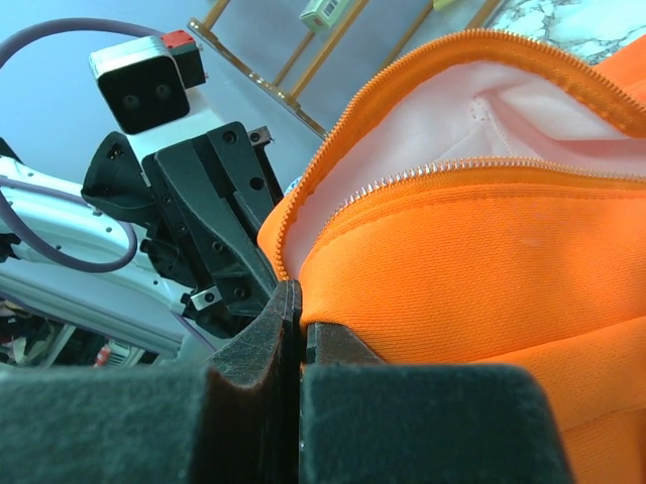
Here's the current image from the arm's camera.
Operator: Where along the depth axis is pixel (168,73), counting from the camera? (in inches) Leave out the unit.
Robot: 8.4
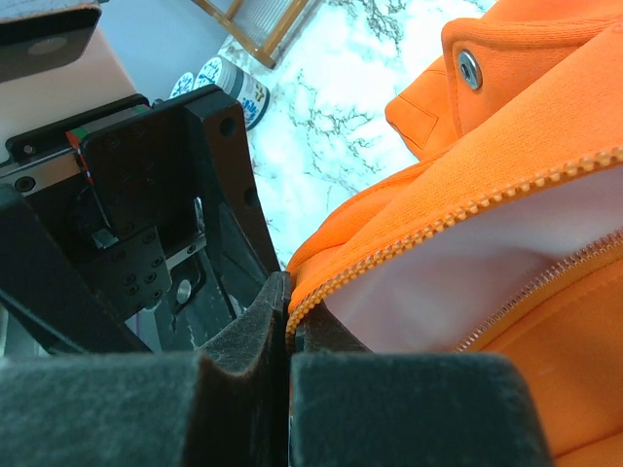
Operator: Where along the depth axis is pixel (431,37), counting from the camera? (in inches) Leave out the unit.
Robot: 12.8
